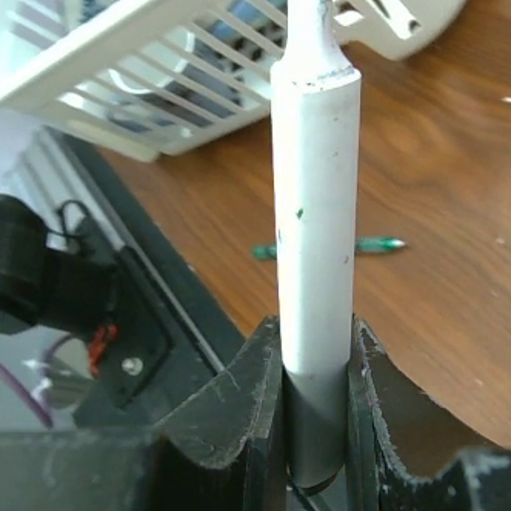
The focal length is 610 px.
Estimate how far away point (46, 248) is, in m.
0.458
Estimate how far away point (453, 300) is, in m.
0.343
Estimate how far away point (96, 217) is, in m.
0.582
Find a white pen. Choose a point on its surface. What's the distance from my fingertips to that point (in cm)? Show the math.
Where the fingertips would meet: at (317, 330), depth ≈ 14.9 cm
White pen: at (316, 82), depth ≈ 8.0 cm
Forward = object depth - fingertip depth = 8.0 - 14.9 = -6.9 cm
Right of the fingertips ≈ 0.1 cm
Down from the fingertips ≈ -4.1 cm
Total distance = sqrt(forward^2 + right^2 + down^2) = sqrt((-6.9)^2 + 0.1^2 + (-4.1)^2) = 8.0 cm
